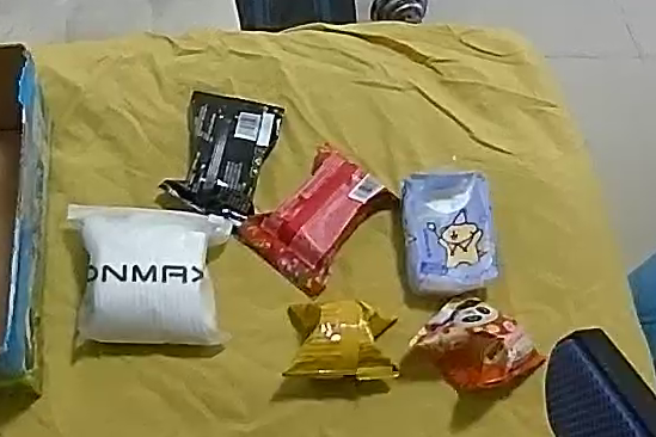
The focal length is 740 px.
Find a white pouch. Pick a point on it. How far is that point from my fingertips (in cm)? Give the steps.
Where the fingertips would meet: at (244, 326), depth ≈ 12.9 cm
White pouch: at (148, 279), depth ≈ 52.6 cm
Ahead = object depth − fingertip depth = 52.6 − 12.9 = 39.7 cm
Right of the fingertips ≈ -6.6 cm
Down from the fingertips ≈ 7.8 cm
Distance = √(ahead² + right² + down²) = √(39.7² + (-6.6)² + 7.8²) = 41.0 cm
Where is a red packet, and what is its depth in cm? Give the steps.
Pixel: (319, 225)
Edges: (273, 268), (360, 166)
Span in pixels = √((360 − 273)² + (268 − 166)²) = 134 px
Physical span ≈ 11.1 cm
Distance from the camera = focal length × physical span / span in pixels = 740 × 11.1 / 134 = 61.3 cm
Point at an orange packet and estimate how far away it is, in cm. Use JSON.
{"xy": [478, 345], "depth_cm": 49.1}
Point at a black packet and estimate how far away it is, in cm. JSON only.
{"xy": [225, 148], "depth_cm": 63.4}
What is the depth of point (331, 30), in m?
0.727
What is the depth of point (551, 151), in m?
0.629
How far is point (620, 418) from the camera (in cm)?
9.0
